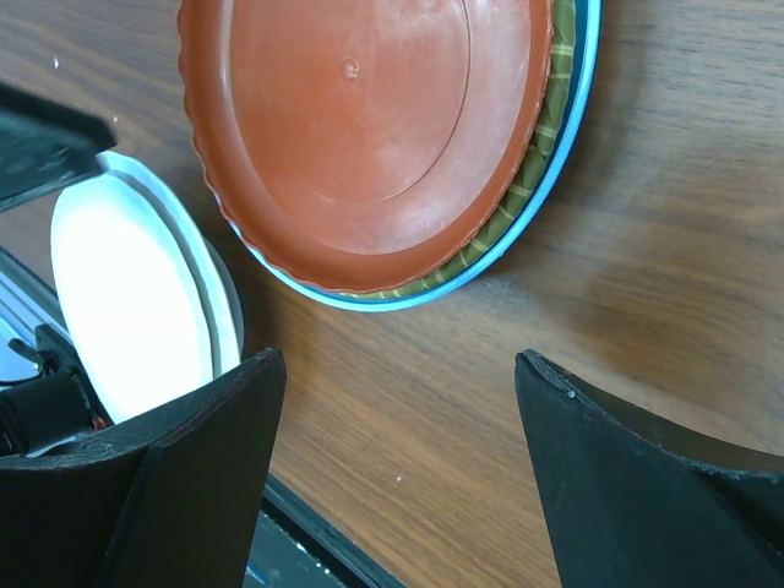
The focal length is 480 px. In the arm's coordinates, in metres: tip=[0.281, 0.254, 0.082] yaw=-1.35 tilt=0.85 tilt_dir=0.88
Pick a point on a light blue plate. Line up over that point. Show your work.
Light blue plate: at (341, 300)
Where the gripper would land: (493, 311)
Gap right in the image ≈ -0.058 m
Gap up in the image ≈ 0.003 m
Image right, in the arm's axes = (cos(yaw), sin(yaw)) = (cos(-1.35), sin(-1.35)) = (0.219, -0.976)
Image up, in the arm's axes = (-sin(yaw), cos(yaw)) = (0.976, 0.219)
Move = gap right × image right + gap up × image up = -0.058 × (0.219, -0.976) + 0.003 × (0.976, 0.219) = (-0.010, 0.057) m
Target = tip + move = (0.281, 0.254) + (-0.010, 0.057) = (0.271, 0.311) m
Length of the move = √((-0.010)² + 0.057²) = 0.058 m
Lined up to begin with (within 0.02 m)? 0.058 ≥ 0.02, so no
